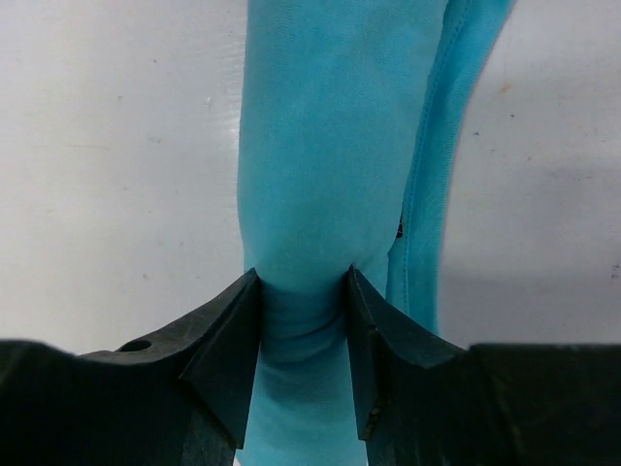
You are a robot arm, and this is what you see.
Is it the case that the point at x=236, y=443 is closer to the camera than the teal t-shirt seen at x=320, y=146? yes
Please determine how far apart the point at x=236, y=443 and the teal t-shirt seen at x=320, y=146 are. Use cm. About 8.8 cm, straight-line.
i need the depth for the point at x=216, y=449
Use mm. About 84 mm from the camera.
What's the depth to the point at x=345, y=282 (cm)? It's about 13.8 cm away.
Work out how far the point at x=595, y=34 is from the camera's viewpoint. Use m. 0.130 m, roughly.
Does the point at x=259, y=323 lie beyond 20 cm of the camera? no
